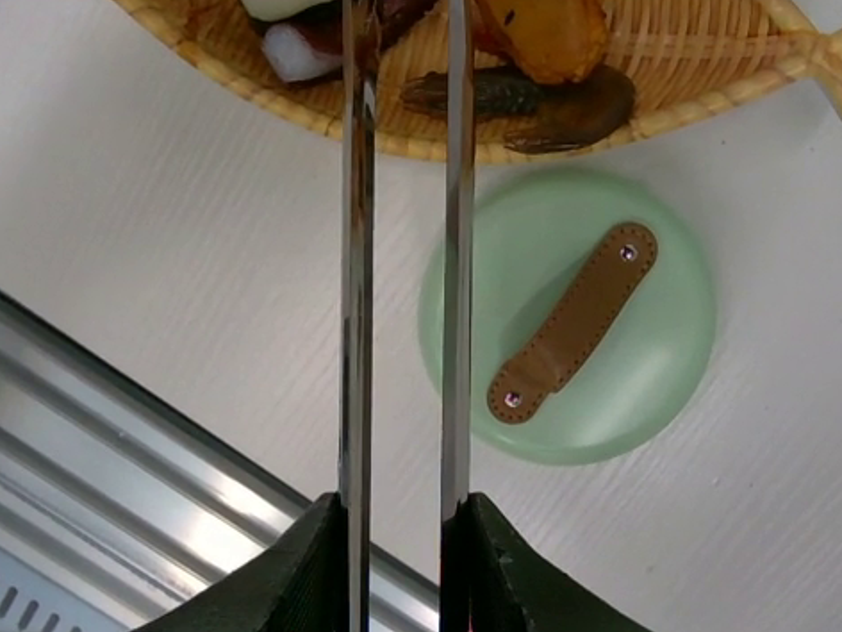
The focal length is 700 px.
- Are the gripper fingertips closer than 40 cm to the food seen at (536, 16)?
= yes
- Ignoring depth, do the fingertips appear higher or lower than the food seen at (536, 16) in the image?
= lower
